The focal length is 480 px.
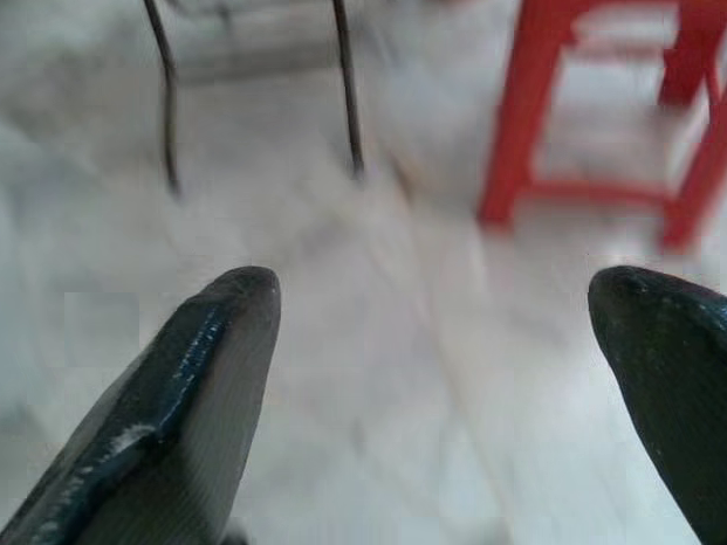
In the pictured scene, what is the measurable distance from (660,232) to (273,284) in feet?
3.127

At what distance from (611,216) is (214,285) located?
3.119 feet

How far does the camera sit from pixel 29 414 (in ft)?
2.895

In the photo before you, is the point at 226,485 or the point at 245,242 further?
the point at 245,242

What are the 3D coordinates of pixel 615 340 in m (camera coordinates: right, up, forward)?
(0.047, -0.013, 0.089)

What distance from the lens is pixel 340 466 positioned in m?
0.791

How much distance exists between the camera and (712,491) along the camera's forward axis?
6.7cm

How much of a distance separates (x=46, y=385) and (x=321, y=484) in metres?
0.561

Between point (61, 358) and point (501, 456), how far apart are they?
829mm

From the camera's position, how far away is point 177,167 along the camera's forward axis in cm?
112.0

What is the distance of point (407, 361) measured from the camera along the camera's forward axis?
2.757ft

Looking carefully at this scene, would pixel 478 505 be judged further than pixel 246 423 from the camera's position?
Yes

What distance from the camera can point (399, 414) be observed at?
808 millimetres

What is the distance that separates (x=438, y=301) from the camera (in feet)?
2.864

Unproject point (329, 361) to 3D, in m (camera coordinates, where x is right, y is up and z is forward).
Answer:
(-0.061, -0.161, 0.862)

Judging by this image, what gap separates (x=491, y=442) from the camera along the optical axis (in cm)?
76.1

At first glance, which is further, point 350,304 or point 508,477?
point 350,304
